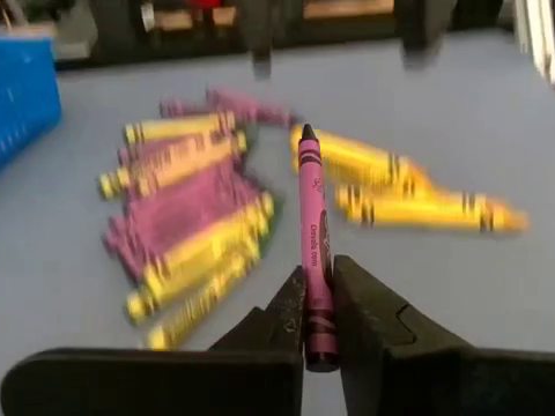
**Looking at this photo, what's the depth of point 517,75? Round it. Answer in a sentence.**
The depth is 33 centimeters.

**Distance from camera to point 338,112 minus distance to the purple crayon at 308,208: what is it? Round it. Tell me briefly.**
Just about 17 centimeters.

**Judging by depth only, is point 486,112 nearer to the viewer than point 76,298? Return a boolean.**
false

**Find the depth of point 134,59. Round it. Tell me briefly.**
36 centimeters.

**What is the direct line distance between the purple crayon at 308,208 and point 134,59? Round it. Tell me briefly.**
Around 31 centimeters, point to point.

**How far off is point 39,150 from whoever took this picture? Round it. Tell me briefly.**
26 centimeters.

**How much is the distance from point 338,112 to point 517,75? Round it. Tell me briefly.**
Approximately 17 centimeters.

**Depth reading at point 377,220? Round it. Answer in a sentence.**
It's roughly 20 centimeters from the lens.

